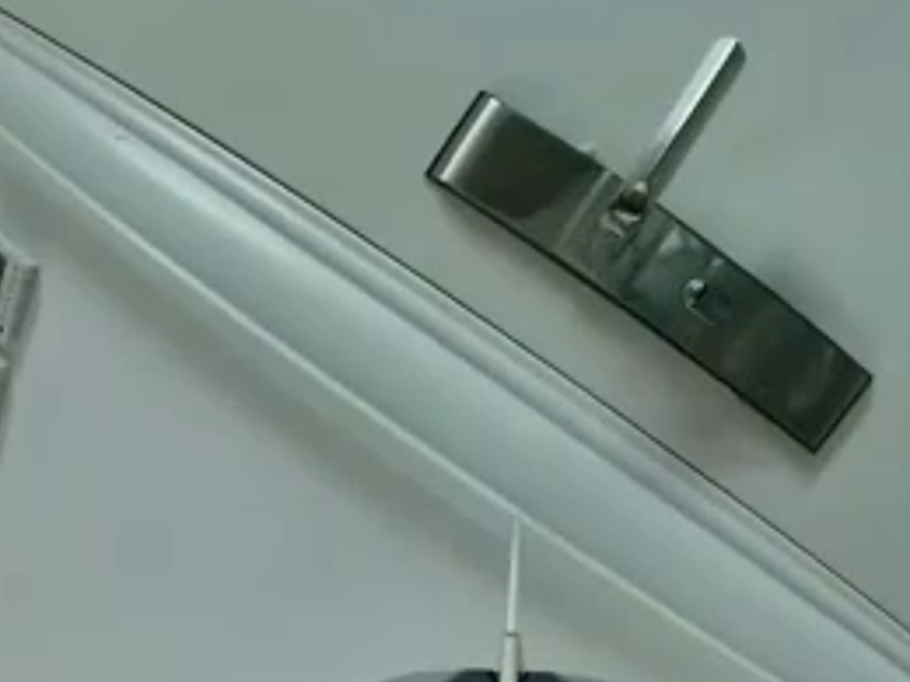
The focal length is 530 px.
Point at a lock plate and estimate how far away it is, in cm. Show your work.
Position in the image: (533, 183)
Endpoints: (625, 306), (685, 224)
Span in the image = sqrt((685 - 625)**2 + (306 - 224)**2) = 102 px
Real span ~ 6.5 cm
Depth = focal length * real span / span in the image = 530 * 6.5 / 102 = 33.8 cm
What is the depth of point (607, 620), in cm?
37.0
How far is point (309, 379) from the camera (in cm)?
35.0
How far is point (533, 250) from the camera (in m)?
0.34
